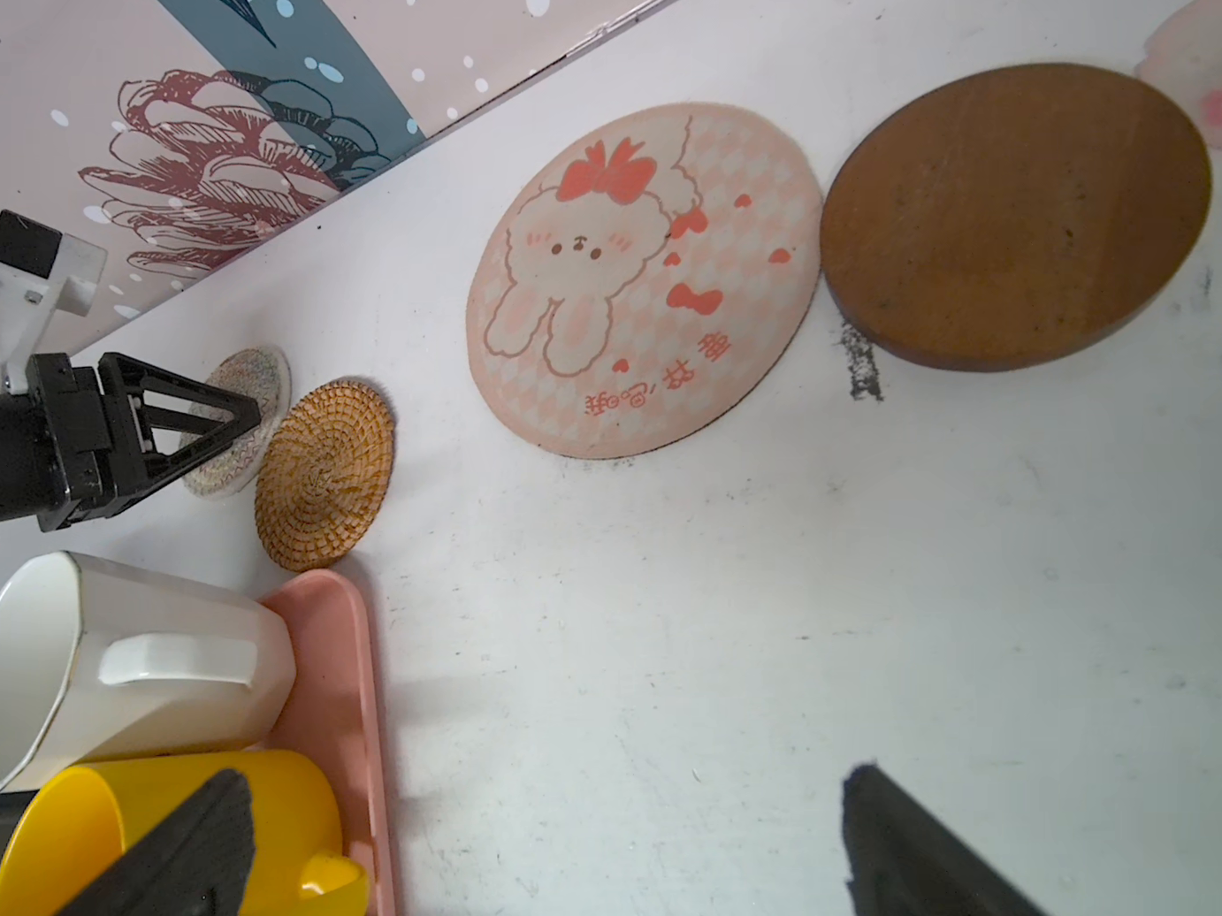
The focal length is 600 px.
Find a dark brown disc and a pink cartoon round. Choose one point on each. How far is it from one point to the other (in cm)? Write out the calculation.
Dark brown disc: pixel (1014, 220), depth ~ 20.4 cm
Pink cartoon round: pixel (647, 285), depth ~ 27.8 cm
Offset across the image ~ 11.3 cm
Depth offset = 27.8 - 20.4 = 7.4 cm
Total distance = sqrt(offset across the image**2 + depth offset**2) = sqrt(11.3**2 + 7.4**2) = 13.5 cm
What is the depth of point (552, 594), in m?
0.26
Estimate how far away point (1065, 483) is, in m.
0.18
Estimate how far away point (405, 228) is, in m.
0.38
